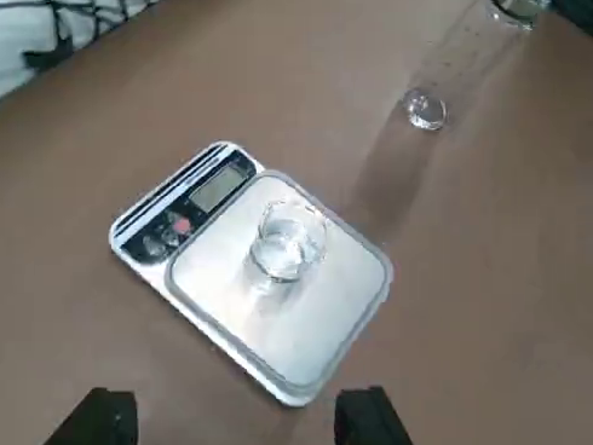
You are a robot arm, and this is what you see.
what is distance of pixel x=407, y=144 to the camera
Roughly 53cm from the viewpoint.
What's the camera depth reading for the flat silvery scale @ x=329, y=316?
37cm or so.
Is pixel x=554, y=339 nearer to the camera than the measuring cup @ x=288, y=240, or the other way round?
Should be the measuring cup @ x=288, y=240.
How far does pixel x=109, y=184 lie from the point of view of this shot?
It's about 39cm away.
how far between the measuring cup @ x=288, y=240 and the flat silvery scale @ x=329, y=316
They're about 7cm apart.
